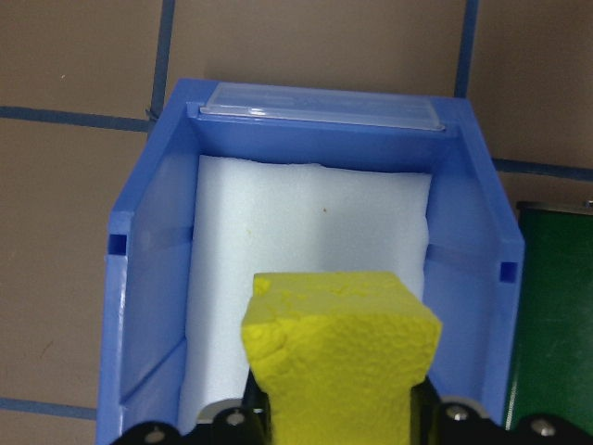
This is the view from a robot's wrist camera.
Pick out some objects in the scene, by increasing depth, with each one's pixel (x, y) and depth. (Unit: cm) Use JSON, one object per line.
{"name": "blue plastic bin", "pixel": [473, 267], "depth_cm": 23.6}
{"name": "white foam sheet", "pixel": [251, 218], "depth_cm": 31.1}

